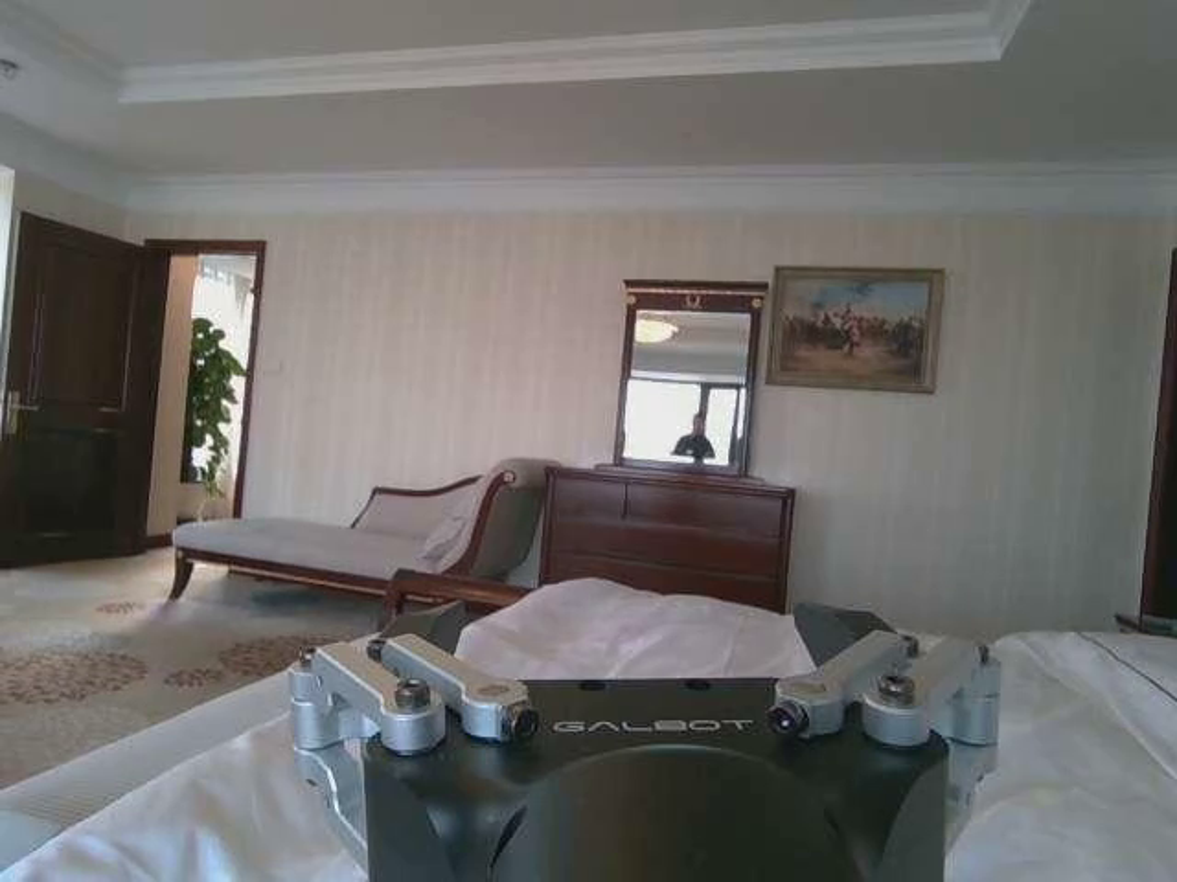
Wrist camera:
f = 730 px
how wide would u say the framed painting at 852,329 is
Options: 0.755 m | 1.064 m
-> 0.755 m
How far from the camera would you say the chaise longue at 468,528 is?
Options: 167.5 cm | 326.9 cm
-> 326.9 cm
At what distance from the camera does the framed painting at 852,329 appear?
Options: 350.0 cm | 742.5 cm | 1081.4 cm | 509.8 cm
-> 350.0 cm
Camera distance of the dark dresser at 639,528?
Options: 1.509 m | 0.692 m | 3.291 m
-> 3.291 m
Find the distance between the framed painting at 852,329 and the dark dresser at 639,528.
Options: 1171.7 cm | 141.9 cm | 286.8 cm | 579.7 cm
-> 141.9 cm
